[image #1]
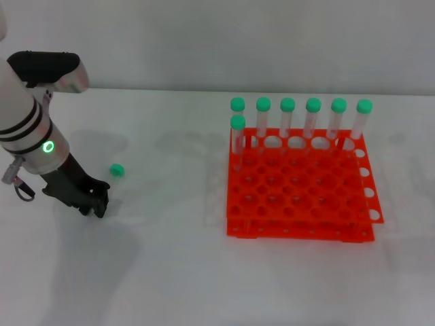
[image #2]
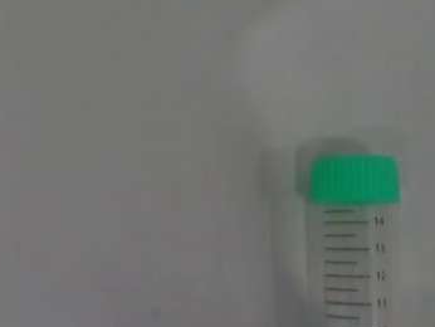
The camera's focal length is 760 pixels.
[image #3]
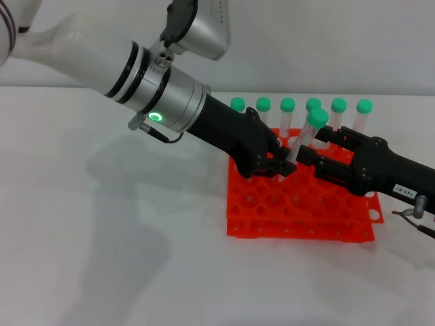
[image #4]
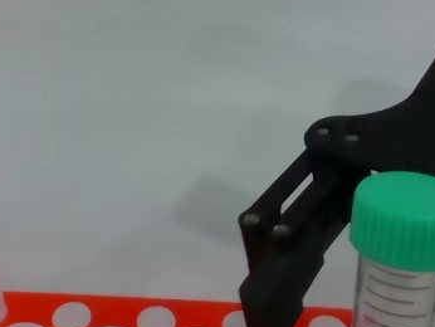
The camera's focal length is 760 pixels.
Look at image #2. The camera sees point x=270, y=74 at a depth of 223 mm.
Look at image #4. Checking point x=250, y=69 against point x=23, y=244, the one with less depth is point x=23, y=244.
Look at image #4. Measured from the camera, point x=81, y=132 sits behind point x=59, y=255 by 89 mm.
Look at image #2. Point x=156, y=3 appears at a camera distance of 219 mm.
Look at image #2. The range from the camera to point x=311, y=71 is 225 mm.
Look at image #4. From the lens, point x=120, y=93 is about 581 mm away.
